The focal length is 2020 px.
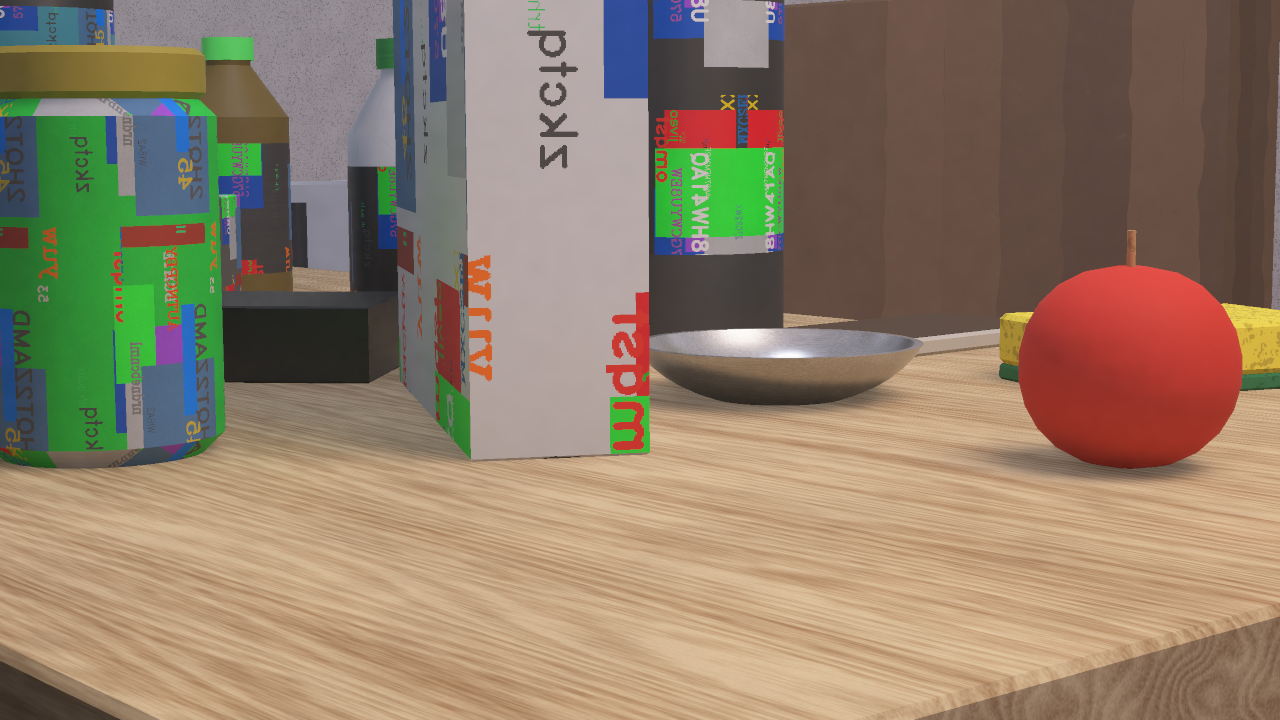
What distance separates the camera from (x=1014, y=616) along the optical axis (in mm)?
404

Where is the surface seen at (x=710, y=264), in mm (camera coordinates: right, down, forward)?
(32, -44, 922)

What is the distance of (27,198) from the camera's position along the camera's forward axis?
573mm

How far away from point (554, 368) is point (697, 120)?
1.116 feet

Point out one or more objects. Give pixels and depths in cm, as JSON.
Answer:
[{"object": "jar", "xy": [108, 257], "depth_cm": 57.6}]

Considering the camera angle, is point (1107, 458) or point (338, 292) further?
point (338, 292)

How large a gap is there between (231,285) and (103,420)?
52.2 cm

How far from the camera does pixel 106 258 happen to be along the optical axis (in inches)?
22.66

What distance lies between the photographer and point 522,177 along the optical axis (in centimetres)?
58.8

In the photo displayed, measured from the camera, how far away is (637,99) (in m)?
0.593

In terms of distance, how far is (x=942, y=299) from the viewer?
96.49 inches

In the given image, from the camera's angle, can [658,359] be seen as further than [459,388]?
Yes

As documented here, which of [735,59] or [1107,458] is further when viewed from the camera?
[735,59]

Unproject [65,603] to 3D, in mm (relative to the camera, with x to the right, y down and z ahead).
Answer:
(-119, 51, 419)

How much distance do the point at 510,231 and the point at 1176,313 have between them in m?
0.190

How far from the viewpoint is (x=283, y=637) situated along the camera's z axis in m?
0.390

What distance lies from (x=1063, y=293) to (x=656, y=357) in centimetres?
18.1

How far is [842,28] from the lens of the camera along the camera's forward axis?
2543mm
